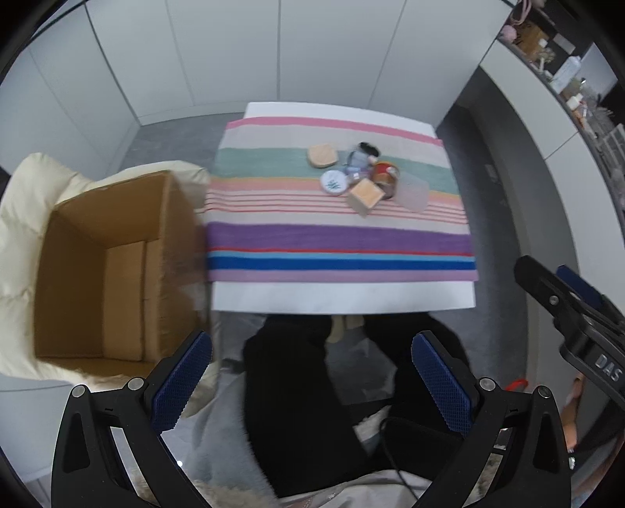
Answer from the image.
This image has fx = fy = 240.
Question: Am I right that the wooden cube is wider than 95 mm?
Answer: no

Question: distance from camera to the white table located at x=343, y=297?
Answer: 427 mm

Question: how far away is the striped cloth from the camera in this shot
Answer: 453 mm

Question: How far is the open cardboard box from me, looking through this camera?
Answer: 423 mm

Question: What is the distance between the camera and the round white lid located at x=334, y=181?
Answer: 469 mm

